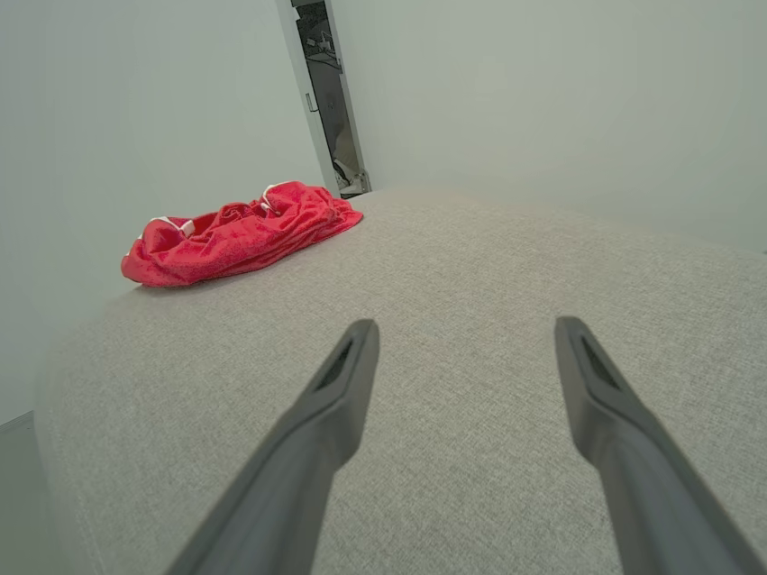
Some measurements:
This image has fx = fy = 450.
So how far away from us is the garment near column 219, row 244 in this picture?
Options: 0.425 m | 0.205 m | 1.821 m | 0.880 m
0.425 m
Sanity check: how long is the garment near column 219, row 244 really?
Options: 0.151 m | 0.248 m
0.248 m
